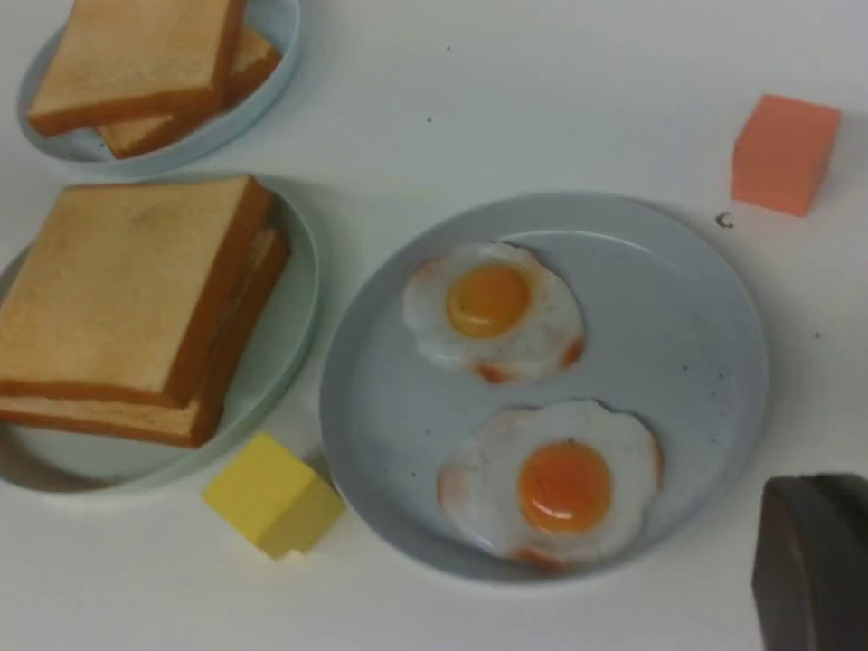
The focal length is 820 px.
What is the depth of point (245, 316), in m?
0.40
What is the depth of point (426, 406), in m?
0.36
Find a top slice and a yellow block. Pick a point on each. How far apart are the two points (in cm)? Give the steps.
Top slice: pixel (101, 331), depth ≈ 36.5 cm
Yellow block: pixel (267, 494), depth ≈ 31.6 cm
Offset across the image ≈ 10.7 cm
Depth offset = 36.5 - 31.6 = 4.9 cm
Distance = √(offset across the image² + depth offset²) = √(10.7² + 4.9²) = 11.8 cm
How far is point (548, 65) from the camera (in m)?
0.46
